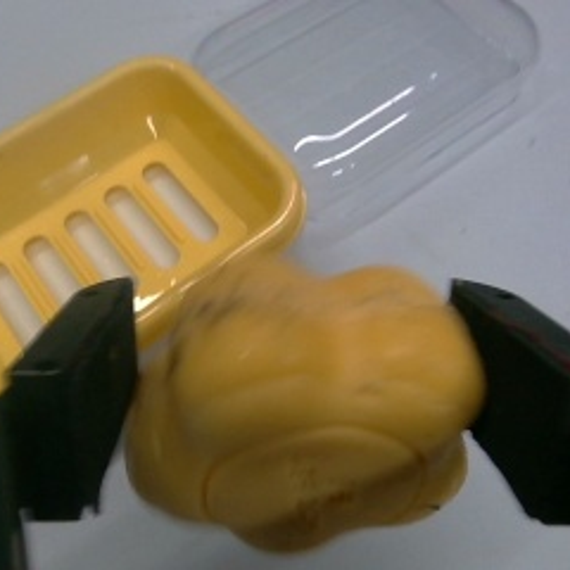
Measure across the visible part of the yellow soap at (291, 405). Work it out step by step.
Real size ≈ 5.3 cm
Endpoints: (142, 393), (471, 421)
Size in the image = √((471 - 142)² + (421 - 393)²) = 330 px
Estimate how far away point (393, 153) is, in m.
0.210
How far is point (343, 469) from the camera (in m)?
0.075
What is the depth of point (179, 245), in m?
0.188
